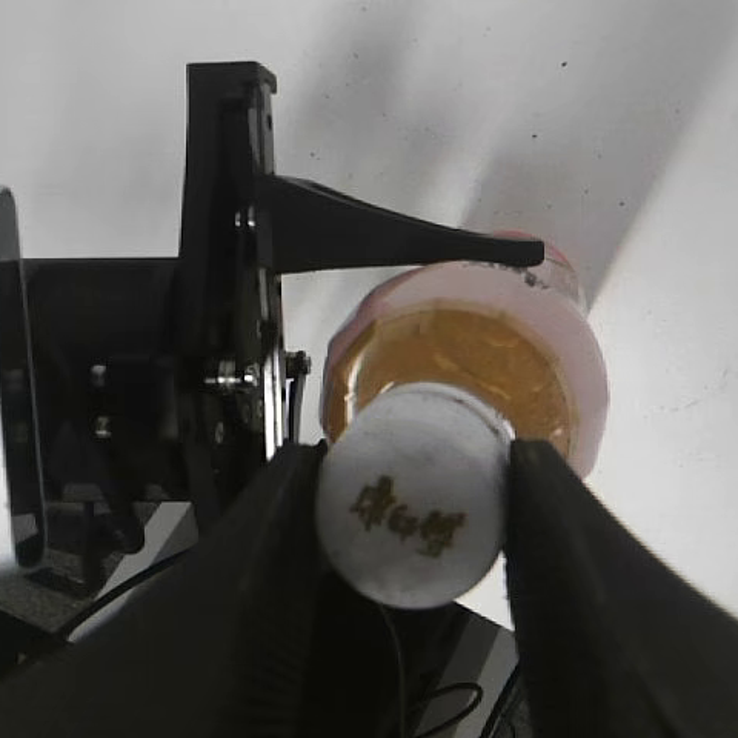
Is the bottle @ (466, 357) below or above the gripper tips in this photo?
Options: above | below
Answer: above
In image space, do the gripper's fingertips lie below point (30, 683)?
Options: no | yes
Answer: no
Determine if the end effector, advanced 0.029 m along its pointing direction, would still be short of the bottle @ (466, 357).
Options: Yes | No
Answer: No
